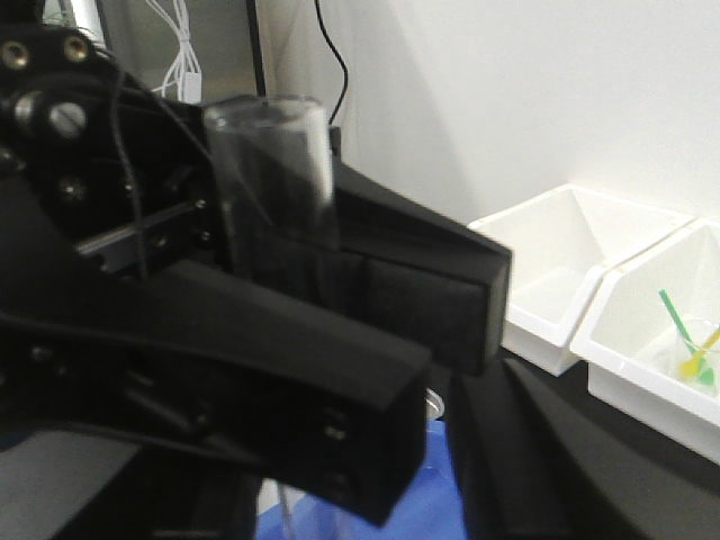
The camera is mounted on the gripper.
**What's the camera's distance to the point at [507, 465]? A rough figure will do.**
9 cm

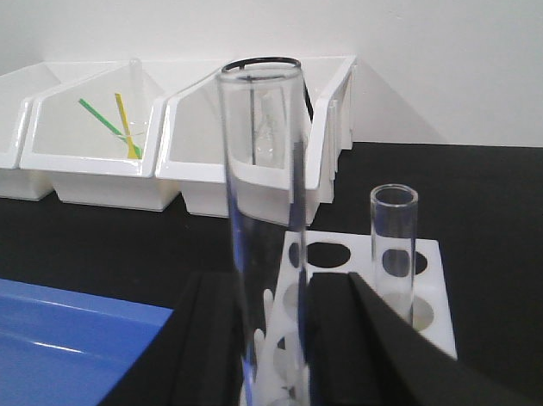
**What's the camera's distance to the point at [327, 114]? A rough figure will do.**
36 cm

